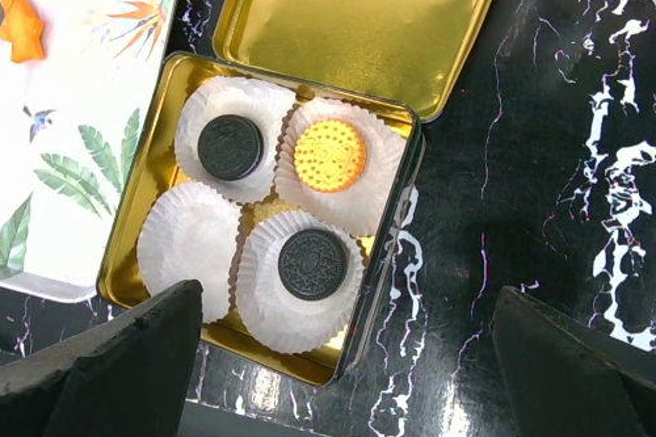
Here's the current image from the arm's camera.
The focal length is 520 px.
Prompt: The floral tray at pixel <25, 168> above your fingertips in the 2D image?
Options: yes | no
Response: yes

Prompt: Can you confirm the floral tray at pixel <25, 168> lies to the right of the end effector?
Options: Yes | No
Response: No

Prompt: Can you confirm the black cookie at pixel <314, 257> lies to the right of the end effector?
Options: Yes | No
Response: No

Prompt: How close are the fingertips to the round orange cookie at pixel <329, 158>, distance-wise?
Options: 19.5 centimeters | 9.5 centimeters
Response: 19.5 centimeters

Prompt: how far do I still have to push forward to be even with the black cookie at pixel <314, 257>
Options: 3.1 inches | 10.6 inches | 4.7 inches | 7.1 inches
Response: 4.7 inches

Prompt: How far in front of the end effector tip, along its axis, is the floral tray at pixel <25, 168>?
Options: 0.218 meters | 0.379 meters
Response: 0.218 meters

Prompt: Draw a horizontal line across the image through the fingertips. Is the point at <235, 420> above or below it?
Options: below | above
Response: below

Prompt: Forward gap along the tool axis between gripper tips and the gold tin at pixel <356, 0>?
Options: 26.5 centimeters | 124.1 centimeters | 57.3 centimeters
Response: 26.5 centimeters

